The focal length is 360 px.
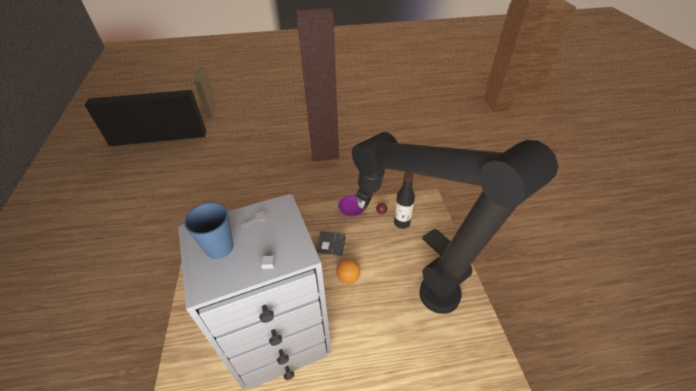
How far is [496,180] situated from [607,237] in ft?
7.63

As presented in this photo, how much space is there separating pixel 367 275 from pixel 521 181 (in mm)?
655

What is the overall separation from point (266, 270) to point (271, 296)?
0.05 meters

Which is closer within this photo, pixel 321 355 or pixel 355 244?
pixel 321 355

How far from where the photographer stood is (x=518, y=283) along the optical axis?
85.84 inches

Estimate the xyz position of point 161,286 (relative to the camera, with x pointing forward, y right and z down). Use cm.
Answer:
(219.9, -114.0, 55.7)

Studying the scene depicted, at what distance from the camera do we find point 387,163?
91.7 cm

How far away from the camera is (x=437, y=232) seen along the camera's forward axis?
125.6 centimetres

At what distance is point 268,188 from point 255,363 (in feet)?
6.76

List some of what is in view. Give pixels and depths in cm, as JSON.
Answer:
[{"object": "bottle", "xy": [405, 202], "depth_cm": 118.5}, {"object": "cup", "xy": [207, 222], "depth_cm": 68.5}, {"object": "box", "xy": [331, 243], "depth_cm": 120.3}, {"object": "bowl", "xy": [349, 206], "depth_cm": 135.3}]

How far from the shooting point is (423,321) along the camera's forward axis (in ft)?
3.40

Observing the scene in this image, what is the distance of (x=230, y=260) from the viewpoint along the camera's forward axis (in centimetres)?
68.1

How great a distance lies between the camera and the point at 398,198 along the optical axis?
1192 mm

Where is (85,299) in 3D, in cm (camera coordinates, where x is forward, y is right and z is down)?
(214.4, -156.3, 62.1)

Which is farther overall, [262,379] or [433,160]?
[262,379]

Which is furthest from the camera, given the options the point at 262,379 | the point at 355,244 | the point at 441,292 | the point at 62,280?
the point at 62,280

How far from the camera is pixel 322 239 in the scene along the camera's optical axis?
1.22 m

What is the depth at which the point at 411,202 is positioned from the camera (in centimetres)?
119.1
